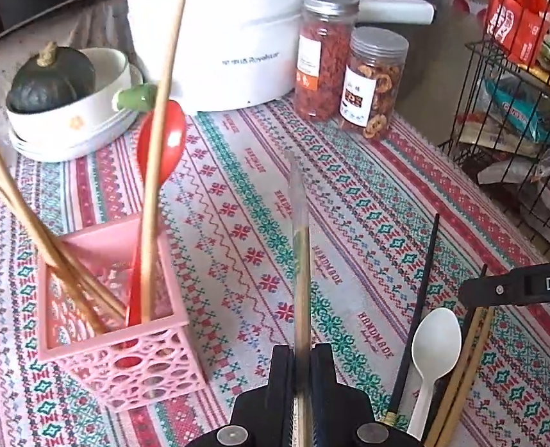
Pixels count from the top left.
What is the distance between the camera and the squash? It's 36.2 cm away.
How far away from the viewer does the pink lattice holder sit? The camera is 16.6 cm from the pink lattice holder.
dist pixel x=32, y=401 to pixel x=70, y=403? Around 3.4 cm, point to point.
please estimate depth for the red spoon That's 21.3 cm.
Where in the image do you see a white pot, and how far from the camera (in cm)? x=231, y=29, 37.2 cm
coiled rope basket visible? No
